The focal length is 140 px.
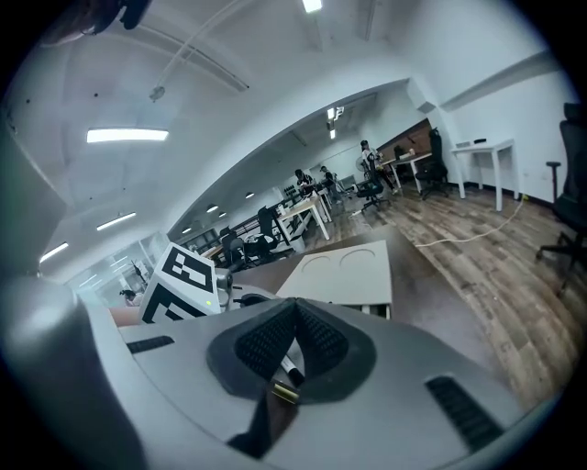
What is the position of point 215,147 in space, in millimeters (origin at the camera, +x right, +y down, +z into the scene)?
(-1664, -1772, 2367)

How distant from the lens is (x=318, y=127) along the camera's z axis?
14.313 ft

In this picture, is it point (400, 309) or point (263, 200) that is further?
point (263, 200)

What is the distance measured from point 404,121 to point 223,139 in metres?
4.072

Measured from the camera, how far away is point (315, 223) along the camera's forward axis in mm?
3830

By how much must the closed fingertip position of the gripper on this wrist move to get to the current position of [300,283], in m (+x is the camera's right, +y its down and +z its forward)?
(0.019, 0.061, 0.193)

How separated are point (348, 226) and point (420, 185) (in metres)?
1.778

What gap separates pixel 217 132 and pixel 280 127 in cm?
136.2

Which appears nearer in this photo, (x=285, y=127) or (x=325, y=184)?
(x=285, y=127)

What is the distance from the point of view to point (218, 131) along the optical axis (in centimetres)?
221.1

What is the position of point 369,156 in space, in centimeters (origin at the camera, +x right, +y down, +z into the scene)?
(150.2, -154.4, 240.0)

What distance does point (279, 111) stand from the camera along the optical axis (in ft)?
6.157

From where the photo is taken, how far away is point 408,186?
2.814 meters

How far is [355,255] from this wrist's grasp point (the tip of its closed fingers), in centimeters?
23.6

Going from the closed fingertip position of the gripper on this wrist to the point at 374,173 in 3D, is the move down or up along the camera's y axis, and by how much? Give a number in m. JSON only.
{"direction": "up", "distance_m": 1.241}

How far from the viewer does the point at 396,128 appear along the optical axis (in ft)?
8.543

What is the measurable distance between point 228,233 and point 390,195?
153.18 inches

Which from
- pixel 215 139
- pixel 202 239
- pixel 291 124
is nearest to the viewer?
pixel 291 124

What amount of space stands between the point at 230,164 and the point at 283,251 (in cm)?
205.8

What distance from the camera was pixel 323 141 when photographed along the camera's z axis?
182.44 inches

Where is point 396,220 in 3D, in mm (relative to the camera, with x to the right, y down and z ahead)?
(1526, -177, 1800)

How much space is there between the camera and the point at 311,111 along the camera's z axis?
176.4 cm

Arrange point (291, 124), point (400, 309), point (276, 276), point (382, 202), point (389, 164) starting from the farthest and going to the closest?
point (389, 164) → point (382, 202) → point (291, 124) → point (276, 276) → point (400, 309)

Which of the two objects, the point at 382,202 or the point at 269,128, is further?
the point at 382,202

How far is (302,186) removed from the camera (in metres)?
3.160

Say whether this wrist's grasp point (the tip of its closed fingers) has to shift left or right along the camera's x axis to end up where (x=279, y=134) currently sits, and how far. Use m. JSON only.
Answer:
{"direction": "left", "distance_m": 0.268}

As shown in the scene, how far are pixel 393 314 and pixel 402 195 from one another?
3427mm
